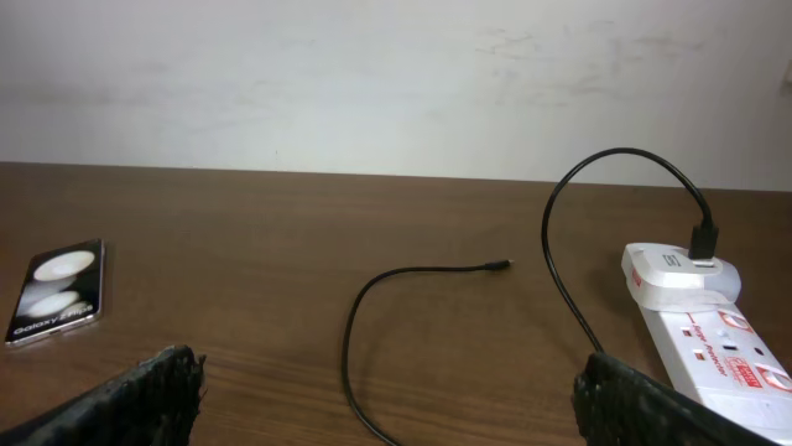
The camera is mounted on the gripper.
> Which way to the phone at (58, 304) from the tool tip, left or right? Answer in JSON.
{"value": "left"}
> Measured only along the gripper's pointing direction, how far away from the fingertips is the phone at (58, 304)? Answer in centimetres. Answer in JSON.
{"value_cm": 24.4}
